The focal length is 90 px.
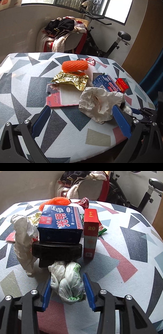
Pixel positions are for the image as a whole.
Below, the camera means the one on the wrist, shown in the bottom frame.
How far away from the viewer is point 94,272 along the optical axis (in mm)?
172

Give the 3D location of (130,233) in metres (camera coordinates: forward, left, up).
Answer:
(0.266, -0.171, 0.066)

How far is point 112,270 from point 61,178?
45.03 inches

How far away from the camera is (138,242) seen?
0.779 ft

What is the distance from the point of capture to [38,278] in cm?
15.5

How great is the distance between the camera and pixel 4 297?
0.115 meters

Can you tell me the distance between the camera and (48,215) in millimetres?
144

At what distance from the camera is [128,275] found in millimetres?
168

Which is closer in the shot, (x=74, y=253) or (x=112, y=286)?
(x=74, y=253)

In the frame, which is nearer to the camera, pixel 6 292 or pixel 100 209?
pixel 6 292

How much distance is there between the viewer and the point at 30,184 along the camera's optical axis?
29.91 inches

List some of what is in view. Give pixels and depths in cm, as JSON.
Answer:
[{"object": "table", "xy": [133, 251], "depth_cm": 21.4}]

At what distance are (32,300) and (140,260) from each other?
0.790ft

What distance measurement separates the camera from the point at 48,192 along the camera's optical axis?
0.978 m

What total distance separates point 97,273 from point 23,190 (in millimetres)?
1322

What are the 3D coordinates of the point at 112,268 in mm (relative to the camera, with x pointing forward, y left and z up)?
(178, -67, -34)

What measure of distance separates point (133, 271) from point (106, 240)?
0.353 feet

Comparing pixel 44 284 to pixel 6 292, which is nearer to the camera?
pixel 44 284
